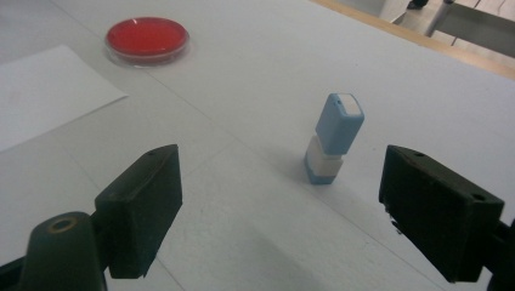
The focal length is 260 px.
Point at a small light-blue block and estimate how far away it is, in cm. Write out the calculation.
Pixel: (341, 118)
Edges: (327, 154), (351, 95)
Apparent span = √((351 - 327)² + (154 - 95)²) = 64 px
Physical span ≈ 3.6 cm
Distance = focal length × physical span / apparent span = 260 × 3.6 / 64 = 14.6 cm
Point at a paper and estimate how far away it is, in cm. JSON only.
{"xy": [54, 89], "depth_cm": 21.7}
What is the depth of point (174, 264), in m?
0.137
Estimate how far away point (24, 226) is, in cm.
14.2
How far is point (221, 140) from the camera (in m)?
0.197
